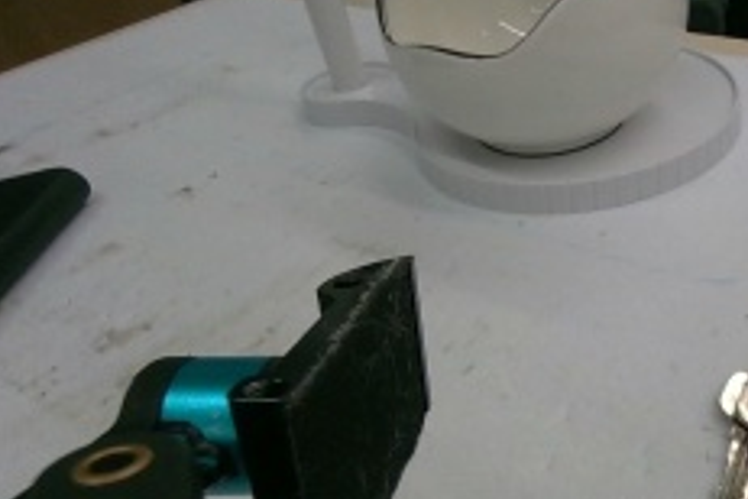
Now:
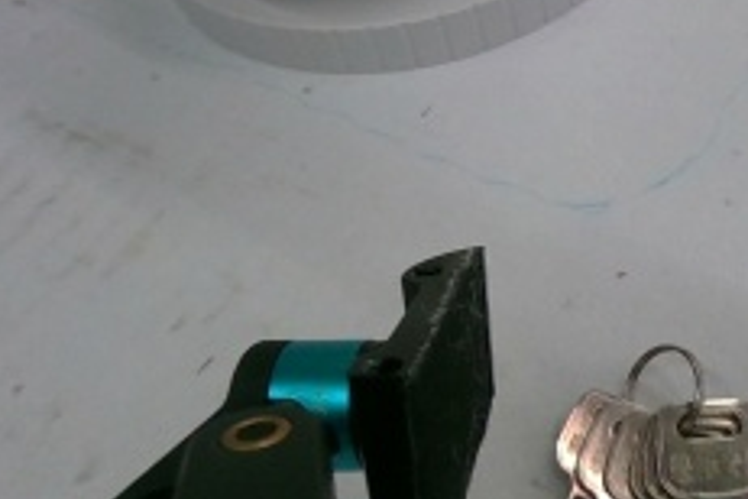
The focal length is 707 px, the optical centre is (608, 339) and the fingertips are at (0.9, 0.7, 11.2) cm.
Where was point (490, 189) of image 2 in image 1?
[652, 273]
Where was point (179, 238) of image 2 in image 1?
[443, 302]
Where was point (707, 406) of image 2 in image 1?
out of view
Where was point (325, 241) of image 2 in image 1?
[542, 303]
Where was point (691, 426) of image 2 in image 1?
out of view
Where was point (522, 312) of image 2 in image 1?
[685, 339]
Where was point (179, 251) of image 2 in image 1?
[444, 309]
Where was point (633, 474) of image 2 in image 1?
out of view
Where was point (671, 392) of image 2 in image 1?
out of view
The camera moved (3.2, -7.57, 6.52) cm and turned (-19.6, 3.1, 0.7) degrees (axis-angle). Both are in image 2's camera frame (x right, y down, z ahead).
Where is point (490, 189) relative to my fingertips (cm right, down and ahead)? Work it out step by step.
Same point in image 1: (652, 273)
Lens distortion: small
With the camera's turn undone = (652, 273) rotated by (19.6, -3.1, -0.7) degrees = (613, 10)
Shift in y = 10 - 189 = -179 px
Pixels from centre = 10 - 339 = -329 px
Depth = (focal length * move down - pixels from centre * move ahead) / shift = (707 * (-7.57) - (-329) * 6.52) / (-179) = (-5351.99 - (-2145.08)) / (-179) = -3206.91 / (-179) = 17.9 cm
Right of the camera = (x - centre x) * depth / focal length = (490 - 608) * 17.9 / 707 = -3.0 cm
Down from the camera = (y - centre y) * depth / focal length = (189 - 339) * 17.9 / 707 = -3.8 cm
Offset = (right, down, depth) - fingertips = (-3.0, -3.8, 17.9) - (0.9, 0.7, 11.2) = (-3.9, -4.5, 6.7) cm
Between the fingers? no
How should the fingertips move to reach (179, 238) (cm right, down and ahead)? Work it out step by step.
Same point in image 1: (443, 302)
Lens distortion: small
With the camera's turn undone = (443, 302) rotated by (19.6, -3.1, -0.7) degrees = (384, 45)
Shift in x = 384 - 179 = 205 px
Pixels from centre = 384 - 608 = -224 px
Depth = (focal length * move right - pixels from centre * move ahead) / shift = (707 * 3.2 - (-224) * 6.52) / 205 = (2262.4 - (-1460.48)) / 205 = 3722.88 / 205 = 18.2 cm
Right of the camera = (x - centre x) * depth / focal length = (179 - 608) * 18.2 / 707 = -11.0 cm
Down from the camera = (y - centre y) * depth / focal length = (238 - 339) * 18.2 / 707 = -2.6 cm
Offset = (right, down, depth) - fingertips = (-11.0, -2.6, 18.2) - (0.9, 0.7, 11.2) = (-11.9, -3.3, 7.0) cm
Between the fingers? no
